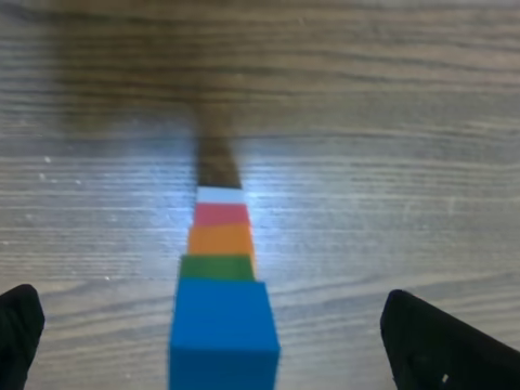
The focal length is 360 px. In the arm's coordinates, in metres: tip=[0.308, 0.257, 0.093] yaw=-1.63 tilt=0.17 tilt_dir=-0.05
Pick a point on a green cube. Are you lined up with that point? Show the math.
Green cube: at (226, 267)
Where the gripper would land: (211, 292)
Offset right in the picture ≈ 0.005 m
Offset up in the picture ≈ 0.001 m
Picture right, in the arm's axes = (cos(yaw), sin(yaw)) = (cos(-1.63), sin(-1.63)) = (-0.059, -0.998)
Picture up, in the arm's axes = (-sin(yaw), cos(yaw)) = (0.998, -0.059)
Move = offset right · picture right + offset up · picture up = 0.005 · (-0.059, -0.998) + 0.001 · (0.998, -0.059) = (0.001, -0.005) m
New position = tip + move = (0.308, 0.257) + (0.001, -0.005) = (0.309, 0.252) m
Length of the move = √(0.001² + (-0.005)²) = 0.005 m
Lined up (within 0.02 m)? 0.005 < 0.02, so yes
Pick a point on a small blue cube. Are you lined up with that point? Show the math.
Small blue cube: at (226, 304)
Where the gripper would land: (211, 292)
Offset right in the picture ≈ 0.004 m
Offset up in the picture ≈ -0.001 m
Picture right, in the arm's axes = (cos(yaw), sin(yaw)) = (cos(-1.63), sin(-1.63)) = (-0.059, -0.998)
Picture up, in the arm's axes = (-sin(yaw), cos(yaw)) = (0.998, -0.059)
Move = offset right · picture right + offset up · picture up = 0.004 · (-0.059, -0.998) + (-0.001) · (0.998, -0.059) = (-0.001, -0.004) m
New position = tip + move = (0.308, 0.257) + (-0.001, -0.004) = (0.307, 0.253) m
Length of the move = √((-0.001)² + (-0.004)²) = 0.004 m
Lined up (within 0.02 m)? 0.004 < 0.02, so yes
